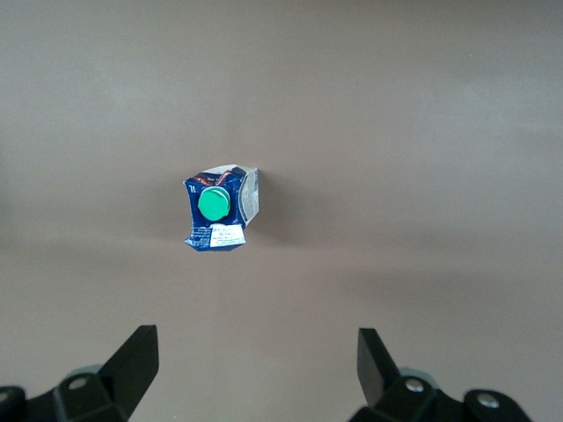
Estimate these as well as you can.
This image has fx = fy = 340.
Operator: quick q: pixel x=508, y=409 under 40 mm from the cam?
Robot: No.
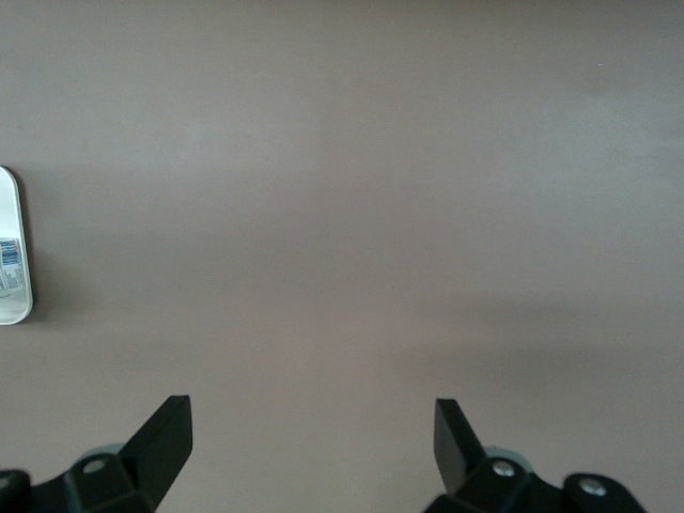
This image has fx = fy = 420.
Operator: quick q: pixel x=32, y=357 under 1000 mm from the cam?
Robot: Yes.
